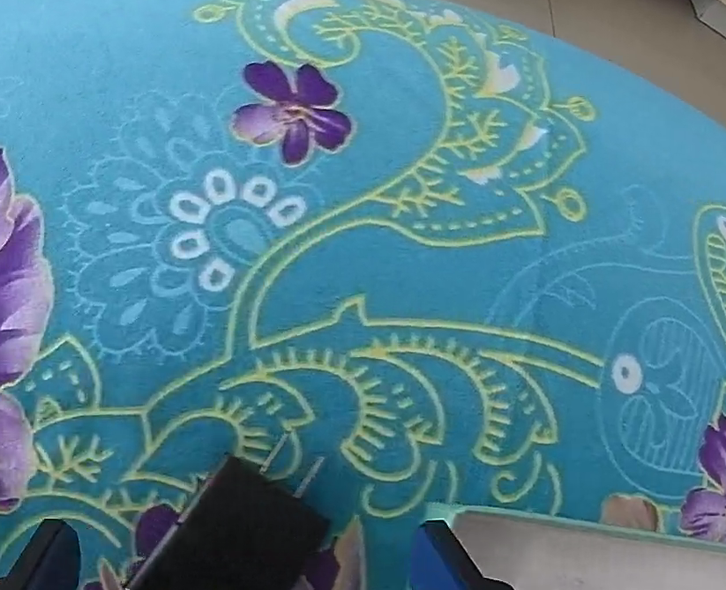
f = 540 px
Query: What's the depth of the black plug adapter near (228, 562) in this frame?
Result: 130 mm
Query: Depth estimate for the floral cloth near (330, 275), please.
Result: 179 mm
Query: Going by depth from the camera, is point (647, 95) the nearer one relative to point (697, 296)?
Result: no
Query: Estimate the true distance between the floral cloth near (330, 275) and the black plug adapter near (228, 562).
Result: 96 mm
